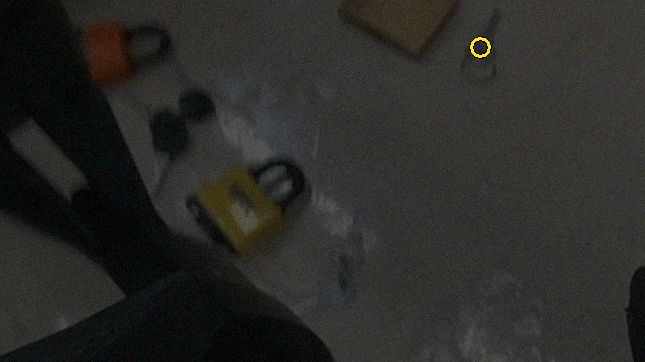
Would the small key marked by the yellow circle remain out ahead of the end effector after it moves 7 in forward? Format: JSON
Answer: {"result": true}
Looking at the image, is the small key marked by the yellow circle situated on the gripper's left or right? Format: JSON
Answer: {"result": "right"}
